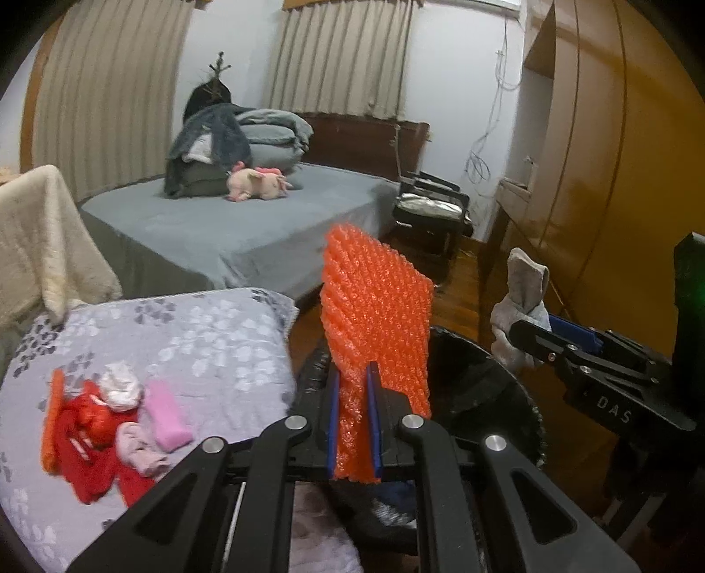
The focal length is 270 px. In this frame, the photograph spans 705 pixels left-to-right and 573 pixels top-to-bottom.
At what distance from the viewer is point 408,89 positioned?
5.942 feet

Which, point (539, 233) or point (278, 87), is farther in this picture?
point (278, 87)

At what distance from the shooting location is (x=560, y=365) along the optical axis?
0.115 meters

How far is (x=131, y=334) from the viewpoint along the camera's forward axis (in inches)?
12.86

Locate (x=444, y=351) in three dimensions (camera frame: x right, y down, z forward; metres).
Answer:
(0.154, 0.085, 0.429)

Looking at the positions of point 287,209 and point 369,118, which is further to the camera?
point 369,118

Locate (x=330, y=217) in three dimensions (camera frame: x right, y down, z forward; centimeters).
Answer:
(-9.7, -36.8, 116.0)

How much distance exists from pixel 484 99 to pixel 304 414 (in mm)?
2612

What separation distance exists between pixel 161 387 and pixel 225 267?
18.89 inches

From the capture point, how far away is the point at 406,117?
1.961 meters

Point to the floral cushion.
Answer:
[198, 334]

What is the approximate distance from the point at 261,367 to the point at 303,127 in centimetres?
144.0

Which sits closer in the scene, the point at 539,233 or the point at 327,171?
the point at 539,233

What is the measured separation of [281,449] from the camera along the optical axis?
0.064 metres

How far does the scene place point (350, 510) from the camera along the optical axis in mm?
190

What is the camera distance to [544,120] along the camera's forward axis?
1348 millimetres

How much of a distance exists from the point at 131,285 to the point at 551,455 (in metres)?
1.486

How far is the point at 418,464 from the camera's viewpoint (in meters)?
0.061
